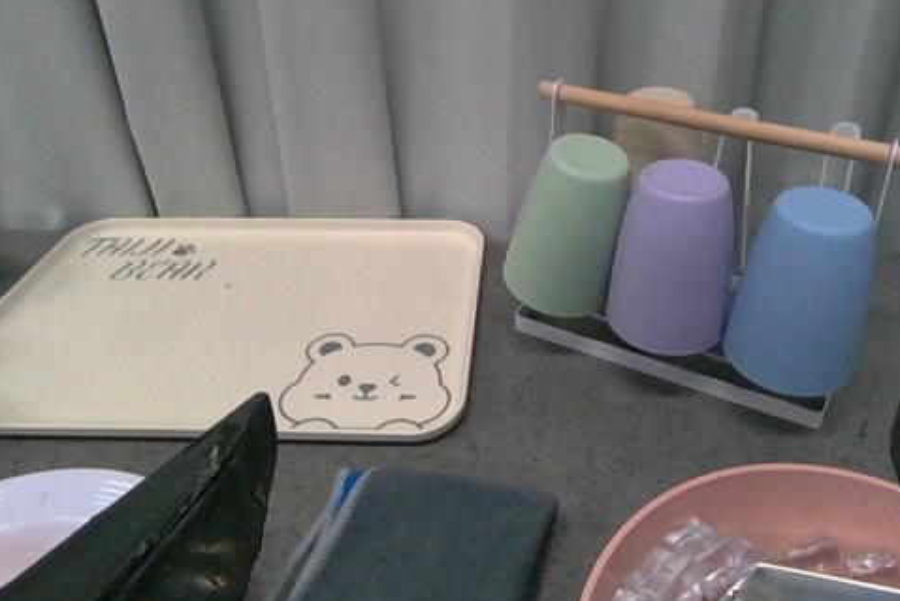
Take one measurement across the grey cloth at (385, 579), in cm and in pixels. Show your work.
Real size ≈ 12.3 cm
Edge pixels: (289, 572), (527, 590)
Size in pixels = √((527 − 289)² + (590 − 572)²) = 239 px
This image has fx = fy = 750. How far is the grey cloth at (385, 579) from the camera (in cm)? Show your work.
Distance = focal length × real size ÷ size in pixels = 750 × 12.3 ÷ 239 = 38.6 cm
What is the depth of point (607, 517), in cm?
42.7
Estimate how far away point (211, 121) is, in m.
0.653
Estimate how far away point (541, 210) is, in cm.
48.0
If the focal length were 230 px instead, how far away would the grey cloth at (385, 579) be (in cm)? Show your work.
Distance = focal length × real size ÷ size in pixels = 230 × 12.3 ÷ 239 = 11.8 cm
